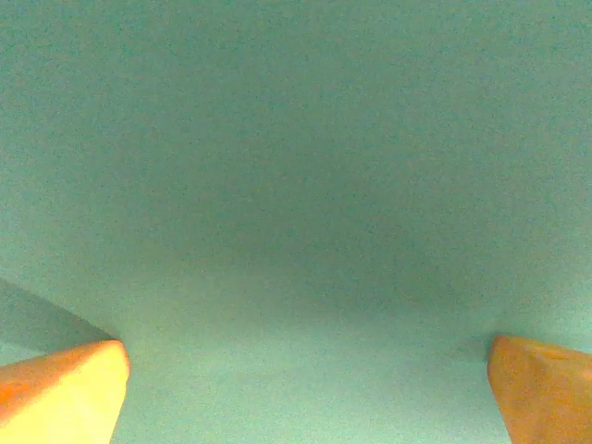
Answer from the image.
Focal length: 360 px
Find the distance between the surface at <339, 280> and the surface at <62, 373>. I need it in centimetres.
6.1 centimetres.
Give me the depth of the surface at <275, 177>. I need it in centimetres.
7.4 centimetres.
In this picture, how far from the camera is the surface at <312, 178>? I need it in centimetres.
7.4 centimetres.
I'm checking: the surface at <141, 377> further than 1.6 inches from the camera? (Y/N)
Y.
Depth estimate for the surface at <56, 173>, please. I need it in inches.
2.9 inches.
